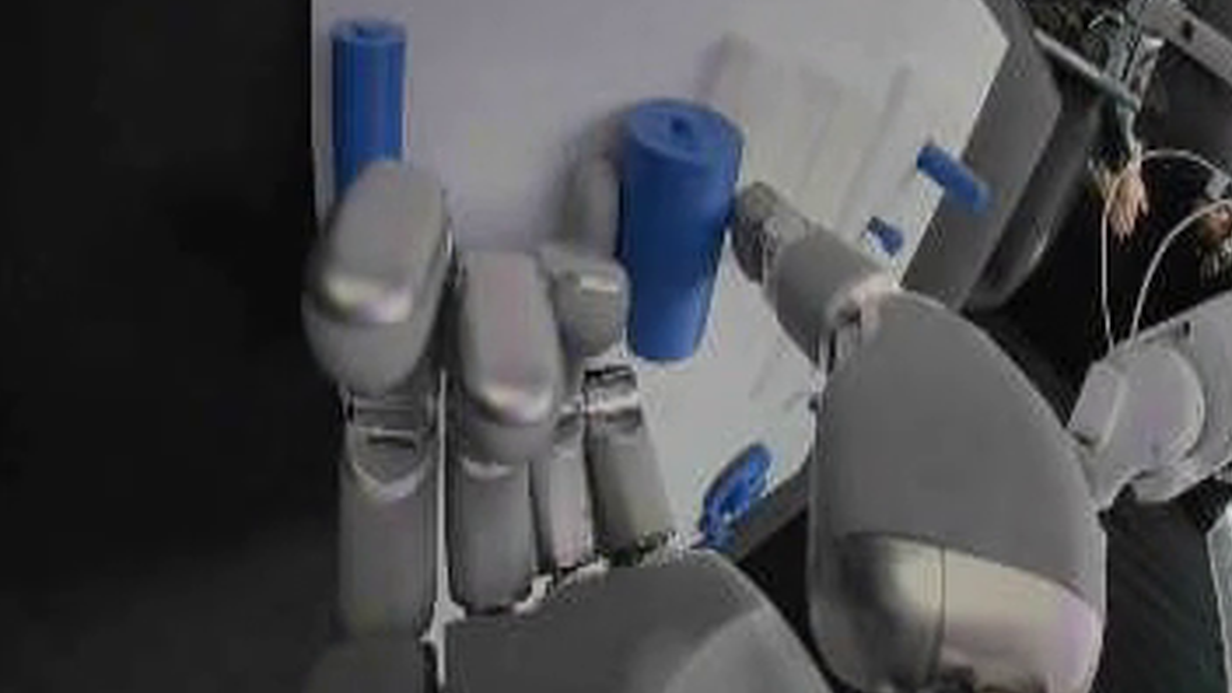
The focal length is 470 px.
Q1. What's the depth of the upright blue cylinder in this frame in metres? Roughly is fine.
A1. About 0.13 m.

Q2. How broad is the upright blue cylinder in metres? Roughly is fine.
A2. About 0.03 m.

